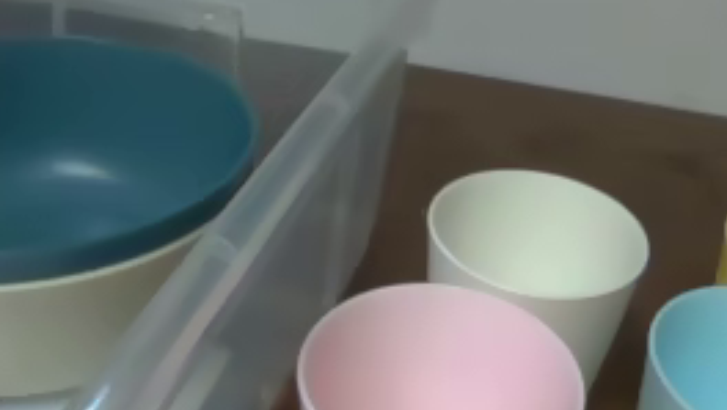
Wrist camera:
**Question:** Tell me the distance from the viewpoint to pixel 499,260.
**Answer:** 346 mm.

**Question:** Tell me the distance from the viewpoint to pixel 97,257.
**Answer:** 279 mm.

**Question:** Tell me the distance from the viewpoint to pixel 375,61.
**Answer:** 299 mm.

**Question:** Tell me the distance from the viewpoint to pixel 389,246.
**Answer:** 440 mm.

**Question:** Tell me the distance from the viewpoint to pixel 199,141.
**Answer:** 380 mm.

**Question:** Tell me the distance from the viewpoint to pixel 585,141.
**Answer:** 549 mm.

